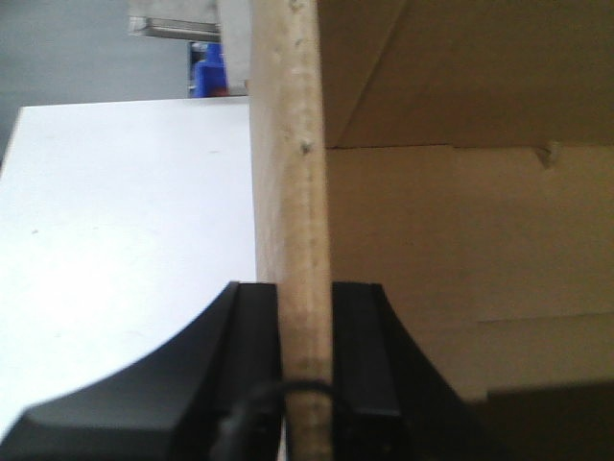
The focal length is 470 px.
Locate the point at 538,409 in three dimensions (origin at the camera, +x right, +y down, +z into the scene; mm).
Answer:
(165, 136, 325)

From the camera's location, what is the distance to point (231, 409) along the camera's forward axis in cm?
7.5

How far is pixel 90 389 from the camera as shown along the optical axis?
67 mm

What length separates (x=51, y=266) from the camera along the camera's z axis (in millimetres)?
585

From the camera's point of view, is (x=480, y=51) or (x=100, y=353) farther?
(x=100, y=353)

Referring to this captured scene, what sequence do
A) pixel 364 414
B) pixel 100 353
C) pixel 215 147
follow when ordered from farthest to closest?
pixel 215 147
pixel 100 353
pixel 364 414

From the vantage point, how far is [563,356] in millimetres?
341

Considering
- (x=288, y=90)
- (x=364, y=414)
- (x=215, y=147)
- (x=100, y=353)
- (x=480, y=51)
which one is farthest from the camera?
(x=215, y=147)

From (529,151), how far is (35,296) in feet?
1.782

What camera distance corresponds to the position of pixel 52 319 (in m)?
0.544

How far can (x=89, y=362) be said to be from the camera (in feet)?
1.689

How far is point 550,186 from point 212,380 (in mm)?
372

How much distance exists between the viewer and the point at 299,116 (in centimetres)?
9.1

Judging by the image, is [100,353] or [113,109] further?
[113,109]

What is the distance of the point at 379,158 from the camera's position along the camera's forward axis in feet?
1.183

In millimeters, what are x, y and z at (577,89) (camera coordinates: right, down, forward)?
(181, -77, 308)

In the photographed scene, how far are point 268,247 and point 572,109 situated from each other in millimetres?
287

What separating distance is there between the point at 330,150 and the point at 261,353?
0.287m

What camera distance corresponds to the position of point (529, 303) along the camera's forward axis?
1.149ft

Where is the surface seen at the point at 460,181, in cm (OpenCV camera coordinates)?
(12.7, -2.1, 36.8)

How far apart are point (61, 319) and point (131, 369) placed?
538 mm

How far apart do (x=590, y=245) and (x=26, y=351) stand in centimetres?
55.1
